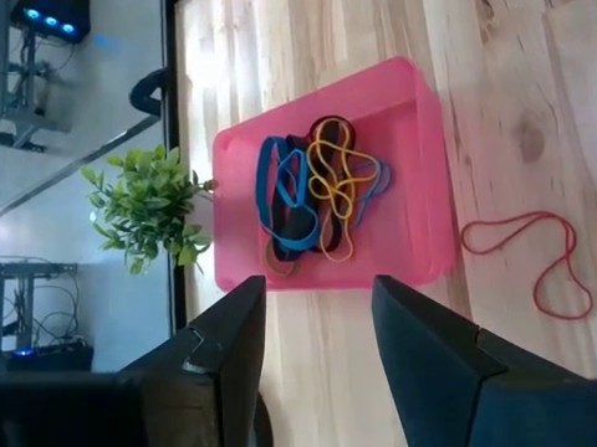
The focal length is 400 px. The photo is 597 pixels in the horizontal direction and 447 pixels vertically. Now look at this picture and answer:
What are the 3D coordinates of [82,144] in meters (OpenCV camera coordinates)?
(-1.671, -0.611, 3.069)

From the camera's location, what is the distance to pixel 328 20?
462 millimetres

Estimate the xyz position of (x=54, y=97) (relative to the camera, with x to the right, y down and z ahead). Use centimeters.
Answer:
(-215.8, -111.4, 348.8)

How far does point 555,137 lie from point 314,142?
20.8 centimetres

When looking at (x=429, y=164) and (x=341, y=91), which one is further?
(x=341, y=91)

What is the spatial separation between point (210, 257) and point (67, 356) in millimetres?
2624

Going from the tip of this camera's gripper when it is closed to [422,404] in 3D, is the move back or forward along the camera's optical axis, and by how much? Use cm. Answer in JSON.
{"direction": "back", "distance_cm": 3.2}

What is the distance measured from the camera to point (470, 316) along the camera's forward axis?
0.335 meters

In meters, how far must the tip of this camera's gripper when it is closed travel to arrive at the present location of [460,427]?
0.050

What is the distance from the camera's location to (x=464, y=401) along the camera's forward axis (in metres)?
0.063

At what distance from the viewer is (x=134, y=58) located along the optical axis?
8.684 ft

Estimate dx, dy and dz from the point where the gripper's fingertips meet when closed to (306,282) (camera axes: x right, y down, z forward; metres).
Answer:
(0.001, 0.046, 0.339)

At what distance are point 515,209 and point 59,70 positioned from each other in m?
4.104

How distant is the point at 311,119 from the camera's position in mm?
429

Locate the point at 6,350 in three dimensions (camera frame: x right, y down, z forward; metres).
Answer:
(-2.007, 0.877, 2.691)

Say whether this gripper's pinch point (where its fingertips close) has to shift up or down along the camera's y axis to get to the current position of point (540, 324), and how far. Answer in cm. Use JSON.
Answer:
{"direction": "down", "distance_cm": 5.6}

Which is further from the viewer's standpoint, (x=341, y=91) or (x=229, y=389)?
(x=341, y=91)

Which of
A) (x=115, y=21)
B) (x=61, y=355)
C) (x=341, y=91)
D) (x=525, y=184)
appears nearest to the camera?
(x=525, y=184)

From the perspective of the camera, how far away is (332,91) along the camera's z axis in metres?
0.375

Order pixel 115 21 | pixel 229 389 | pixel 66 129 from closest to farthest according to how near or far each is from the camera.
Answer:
1. pixel 229 389
2. pixel 115 21
3. pixel 66 129

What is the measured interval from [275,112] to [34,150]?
13.603 ft

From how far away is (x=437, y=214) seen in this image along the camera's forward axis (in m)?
0.319

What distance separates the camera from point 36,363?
2.521 m

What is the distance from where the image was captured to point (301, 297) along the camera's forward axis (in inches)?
17.91

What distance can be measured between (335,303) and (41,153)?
4.035m

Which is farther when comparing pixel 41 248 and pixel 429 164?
pixel 41 248

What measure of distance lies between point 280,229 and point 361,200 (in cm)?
9.9
